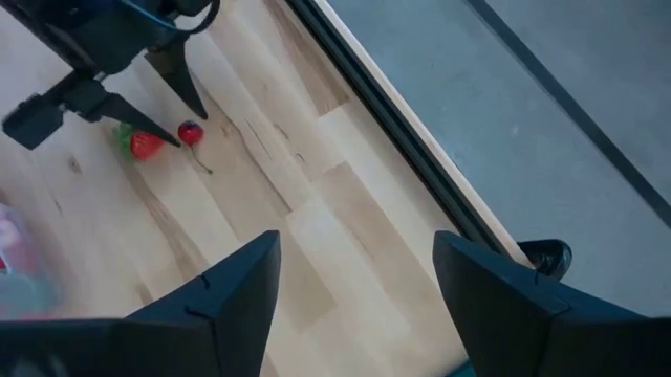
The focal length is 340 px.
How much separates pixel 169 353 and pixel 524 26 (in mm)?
1892

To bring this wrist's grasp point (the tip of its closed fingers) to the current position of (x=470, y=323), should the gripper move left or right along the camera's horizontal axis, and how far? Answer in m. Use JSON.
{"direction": "right", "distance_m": 0.025}

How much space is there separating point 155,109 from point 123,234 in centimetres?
12.7

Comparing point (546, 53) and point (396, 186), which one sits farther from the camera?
point (546, 53)

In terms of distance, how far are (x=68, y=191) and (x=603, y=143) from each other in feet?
5.841

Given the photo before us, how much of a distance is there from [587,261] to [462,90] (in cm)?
81.5

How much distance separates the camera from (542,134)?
4.592 feet

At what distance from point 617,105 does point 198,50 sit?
5.876 ft

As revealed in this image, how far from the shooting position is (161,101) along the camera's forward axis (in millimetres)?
346

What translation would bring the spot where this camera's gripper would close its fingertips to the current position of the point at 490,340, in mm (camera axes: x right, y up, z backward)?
(26, -18, 29)

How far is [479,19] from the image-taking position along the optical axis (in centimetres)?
151.7

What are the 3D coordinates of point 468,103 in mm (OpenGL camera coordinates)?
(551, 343, -1397)

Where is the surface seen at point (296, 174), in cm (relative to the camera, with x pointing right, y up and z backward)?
(-3.8, 1.2, -34.2)

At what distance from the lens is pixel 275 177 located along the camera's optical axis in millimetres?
338

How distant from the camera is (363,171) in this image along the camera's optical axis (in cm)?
35.0

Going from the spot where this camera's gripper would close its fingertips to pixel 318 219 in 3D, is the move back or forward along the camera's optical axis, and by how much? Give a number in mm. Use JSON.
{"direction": "forward", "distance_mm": 223}

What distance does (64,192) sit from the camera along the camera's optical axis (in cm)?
31.3

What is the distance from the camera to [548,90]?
4.790ft

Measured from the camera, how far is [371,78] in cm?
36.3

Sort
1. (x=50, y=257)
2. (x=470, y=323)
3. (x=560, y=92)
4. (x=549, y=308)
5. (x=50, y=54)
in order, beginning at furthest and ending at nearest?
(x=560, y=92), (x=50, y=54), (x=50, y=257), (x=470, y=323), (x=549, y=308)

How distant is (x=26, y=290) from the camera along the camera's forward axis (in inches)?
10.48

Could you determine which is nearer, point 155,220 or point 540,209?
point 155,220

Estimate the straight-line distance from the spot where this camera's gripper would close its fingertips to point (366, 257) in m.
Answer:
0.225

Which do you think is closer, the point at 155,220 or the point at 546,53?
the point at 155,220

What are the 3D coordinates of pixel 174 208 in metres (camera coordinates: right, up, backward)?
(-0.150, -0.021, -0.320)

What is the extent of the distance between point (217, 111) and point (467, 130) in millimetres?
1214

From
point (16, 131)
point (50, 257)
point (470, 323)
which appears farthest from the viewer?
point (50, 257)
